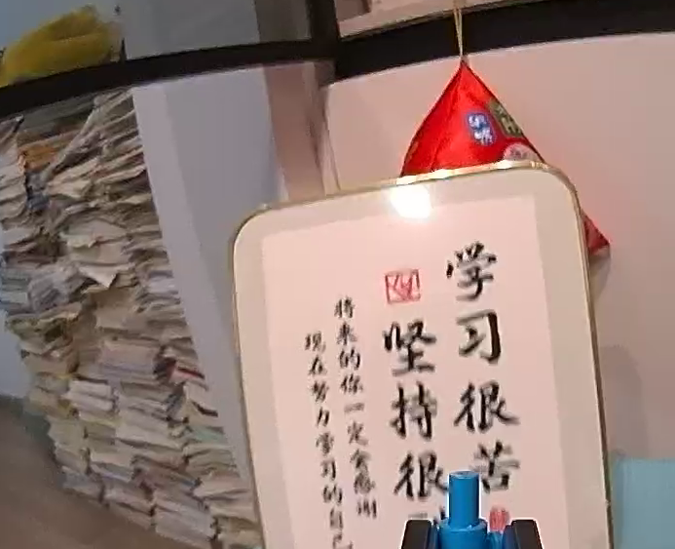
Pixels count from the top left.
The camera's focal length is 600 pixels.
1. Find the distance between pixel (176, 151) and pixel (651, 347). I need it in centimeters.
57.8
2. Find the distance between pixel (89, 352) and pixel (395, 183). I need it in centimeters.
111.2
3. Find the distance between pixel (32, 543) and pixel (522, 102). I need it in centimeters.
157.4
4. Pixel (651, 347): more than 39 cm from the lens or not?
Yep.
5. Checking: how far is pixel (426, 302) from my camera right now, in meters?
0.303
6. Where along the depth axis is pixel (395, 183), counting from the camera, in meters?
0.318
